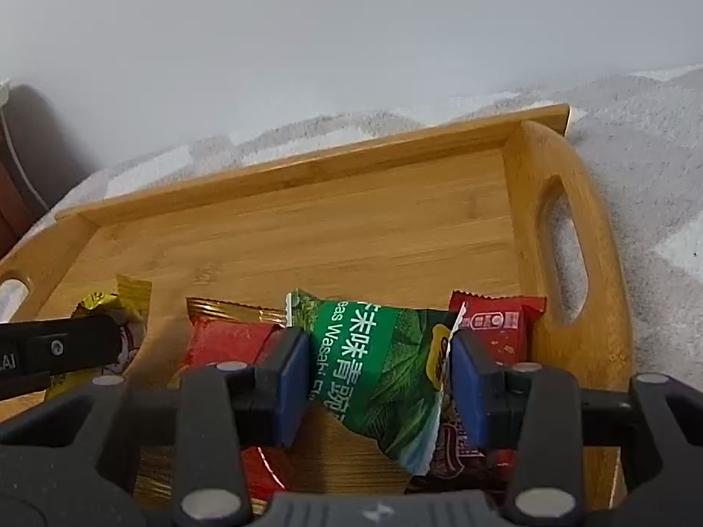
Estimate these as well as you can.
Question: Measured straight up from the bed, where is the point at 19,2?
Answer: Relative to the bed, the height of the point at 19,2 is 19.7 centimetres.

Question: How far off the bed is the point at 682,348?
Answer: The point at 682,348 is 0.0 centimetres above the bed.

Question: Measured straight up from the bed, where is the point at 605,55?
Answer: Relative to the bed, the height of the point at 605,55 is 0.0 centimetres.

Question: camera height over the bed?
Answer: The lens's height over the bed is 16.5 centimetres.

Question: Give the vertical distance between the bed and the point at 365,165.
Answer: Relative to the bed, the height of the point at 365,165 is 1.9 centimetres.

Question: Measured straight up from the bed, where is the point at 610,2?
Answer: Measured up from the bed, the point at 610,2 is at 4.7 centimetres.

